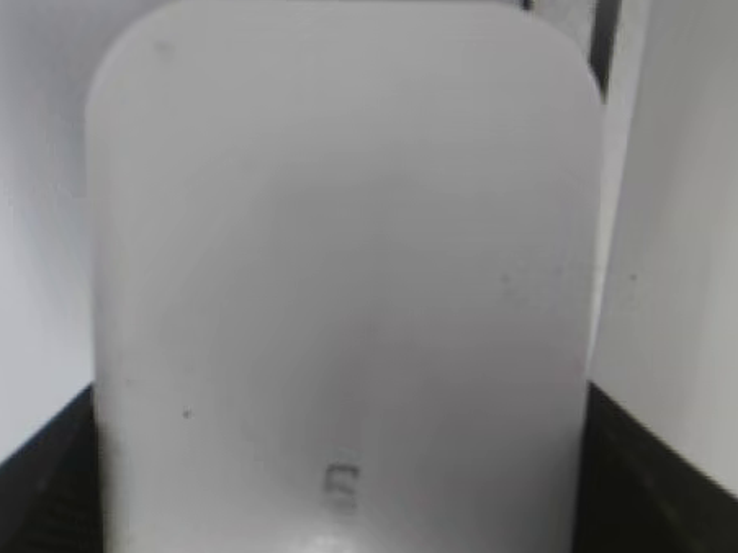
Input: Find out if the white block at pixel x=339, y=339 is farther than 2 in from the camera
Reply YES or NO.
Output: YES
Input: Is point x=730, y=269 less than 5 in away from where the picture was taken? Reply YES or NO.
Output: NO
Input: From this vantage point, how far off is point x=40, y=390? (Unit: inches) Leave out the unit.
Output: 6
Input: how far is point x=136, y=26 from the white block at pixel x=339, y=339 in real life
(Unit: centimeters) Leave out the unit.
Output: 4
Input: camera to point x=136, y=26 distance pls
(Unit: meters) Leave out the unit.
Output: 0.09
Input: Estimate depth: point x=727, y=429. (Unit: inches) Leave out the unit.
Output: 7
